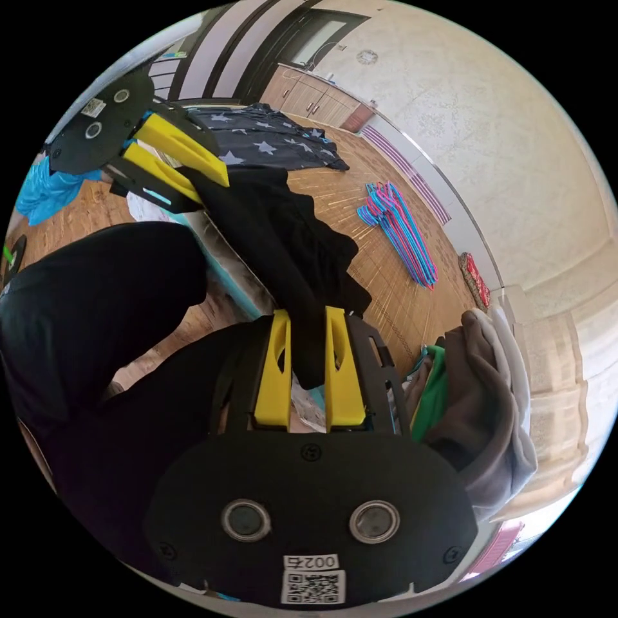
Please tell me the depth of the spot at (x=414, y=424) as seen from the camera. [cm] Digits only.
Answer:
17.0
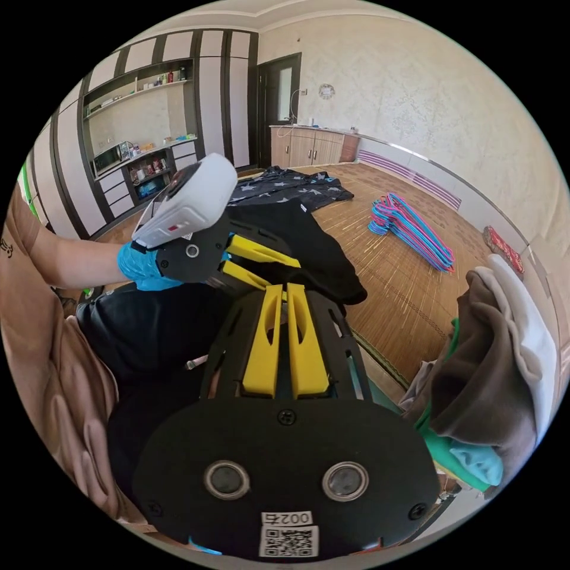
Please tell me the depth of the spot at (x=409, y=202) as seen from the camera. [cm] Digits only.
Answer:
72.2
